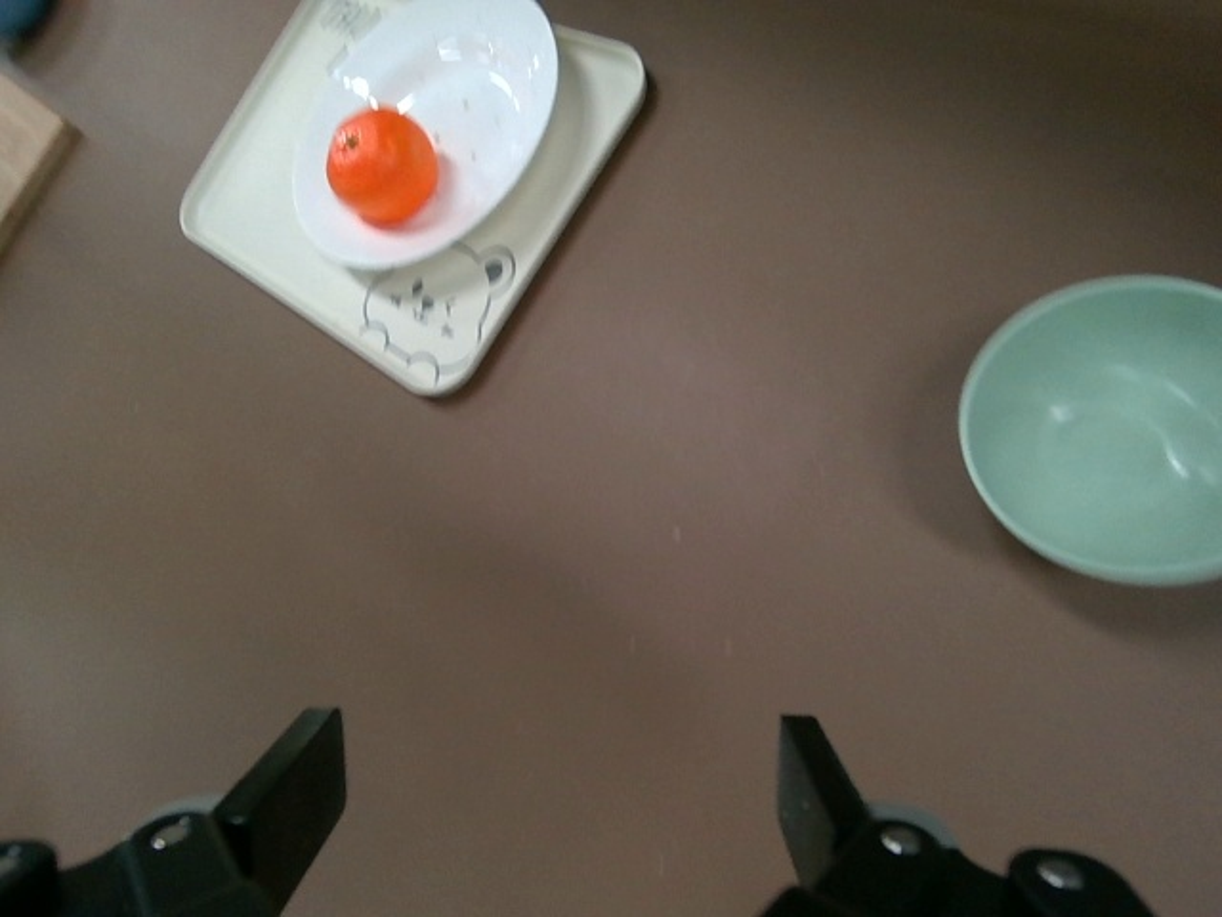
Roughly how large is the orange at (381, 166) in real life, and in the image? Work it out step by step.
True size ≈ 7.4 cm
Opposite edges: (345, 203), (421, 127)
Apparent size = √((421 − 345)² + (203 − 127)²) = 107 px
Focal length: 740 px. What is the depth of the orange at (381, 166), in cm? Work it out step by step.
Depth = focal length × true size ÷ apparent size = 740 × 7.4 ÷ 107 = 51.2 cm
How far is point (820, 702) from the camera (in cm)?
35.4
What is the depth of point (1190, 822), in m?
0.290
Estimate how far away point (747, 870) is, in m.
0.348
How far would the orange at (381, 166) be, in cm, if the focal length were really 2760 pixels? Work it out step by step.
Depth = focal length × true size ÷ apparent size = 2760 × 7.4 ÷ 107 = 190.9 cm
